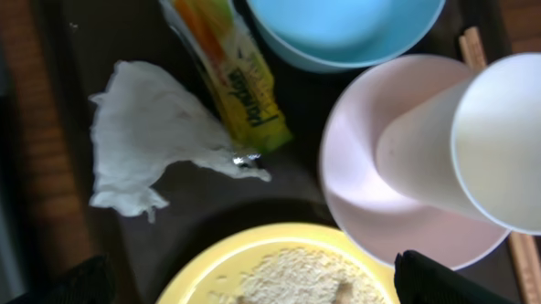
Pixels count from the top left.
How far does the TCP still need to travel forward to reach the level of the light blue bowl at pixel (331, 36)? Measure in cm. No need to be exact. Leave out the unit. 15
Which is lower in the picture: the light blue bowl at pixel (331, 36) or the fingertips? The fingertips
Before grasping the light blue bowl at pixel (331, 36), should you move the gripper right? Yes
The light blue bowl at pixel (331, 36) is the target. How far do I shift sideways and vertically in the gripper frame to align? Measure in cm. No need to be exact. right: 6, up: 6
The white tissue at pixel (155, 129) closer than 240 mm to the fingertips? Yes
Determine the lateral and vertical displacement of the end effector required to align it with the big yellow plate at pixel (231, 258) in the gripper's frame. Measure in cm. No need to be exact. left: 1, down: 7
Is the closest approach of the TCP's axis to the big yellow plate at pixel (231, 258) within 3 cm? No
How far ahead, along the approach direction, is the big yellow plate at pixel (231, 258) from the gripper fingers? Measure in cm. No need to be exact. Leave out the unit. 8
